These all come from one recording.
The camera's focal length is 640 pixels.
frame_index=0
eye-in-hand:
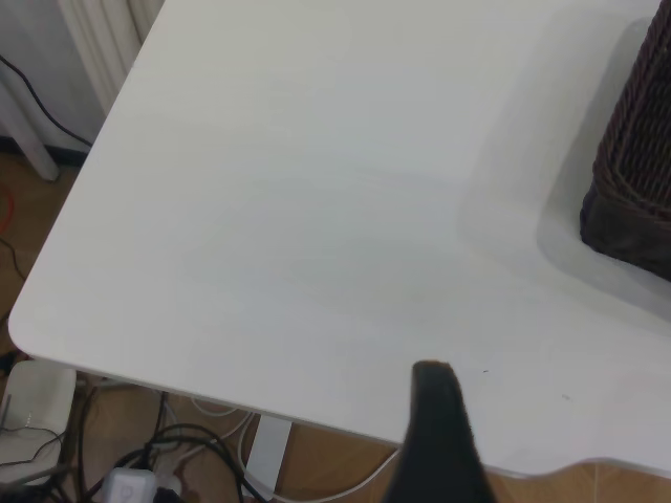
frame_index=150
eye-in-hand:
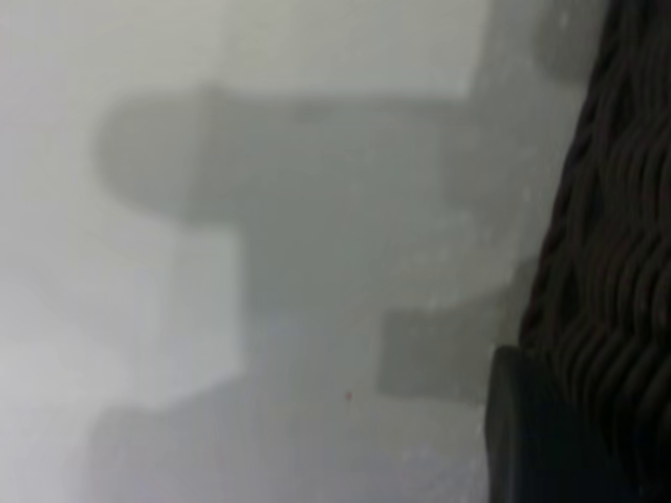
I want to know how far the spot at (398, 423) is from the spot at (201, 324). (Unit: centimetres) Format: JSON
{"answer_cm": 5.8}
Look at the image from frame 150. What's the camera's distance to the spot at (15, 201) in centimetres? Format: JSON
{"answer_cm": 15.4}
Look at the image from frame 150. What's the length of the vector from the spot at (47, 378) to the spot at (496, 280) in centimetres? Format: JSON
{"answer_cm": 11.6}
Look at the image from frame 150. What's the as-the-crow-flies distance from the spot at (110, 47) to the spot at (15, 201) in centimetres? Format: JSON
{"answer_cm": 4.3}
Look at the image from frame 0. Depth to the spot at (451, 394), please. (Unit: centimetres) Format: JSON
{"answer_cm": 11.0}
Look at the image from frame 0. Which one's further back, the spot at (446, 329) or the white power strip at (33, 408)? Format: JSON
{"answer": "white power strip at (33, 408)"}
